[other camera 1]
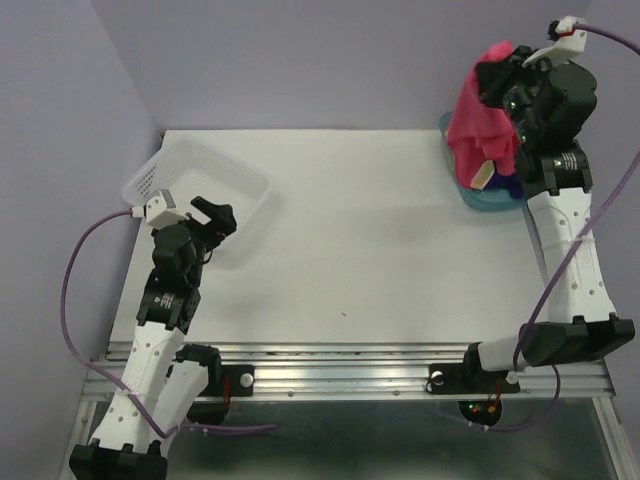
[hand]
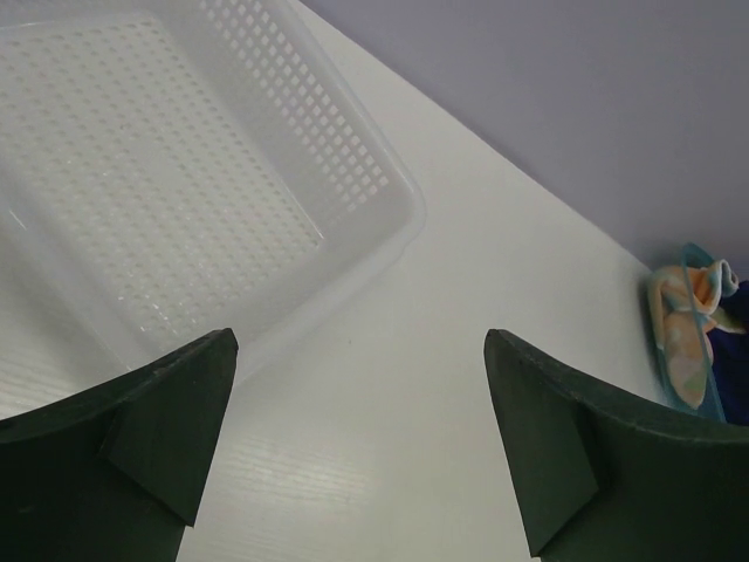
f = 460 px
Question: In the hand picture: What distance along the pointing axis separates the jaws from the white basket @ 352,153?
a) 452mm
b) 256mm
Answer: b

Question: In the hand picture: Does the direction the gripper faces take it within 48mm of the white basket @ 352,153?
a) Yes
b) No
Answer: b

